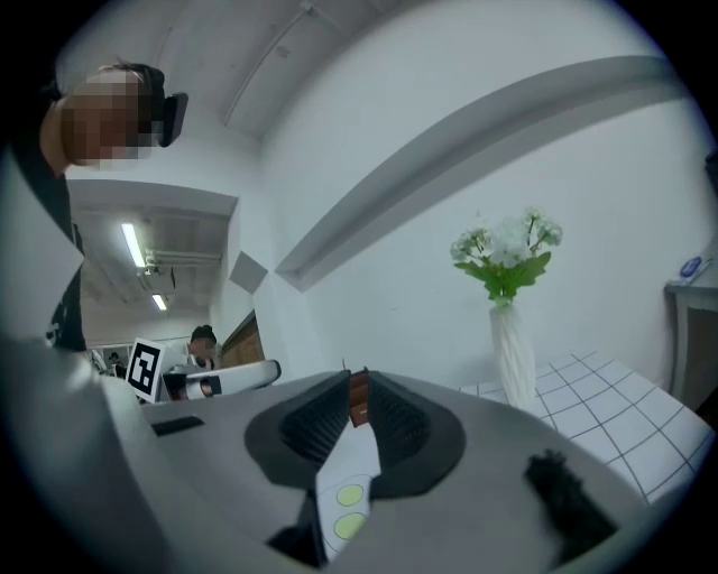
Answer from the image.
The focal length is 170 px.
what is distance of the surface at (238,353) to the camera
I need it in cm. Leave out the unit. 239.8
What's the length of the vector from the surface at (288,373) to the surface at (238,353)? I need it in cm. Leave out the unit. 240.6
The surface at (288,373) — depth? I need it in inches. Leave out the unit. 32.5
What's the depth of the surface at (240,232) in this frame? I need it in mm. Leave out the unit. 868
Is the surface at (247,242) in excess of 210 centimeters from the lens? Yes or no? no
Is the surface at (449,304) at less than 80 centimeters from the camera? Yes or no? yes
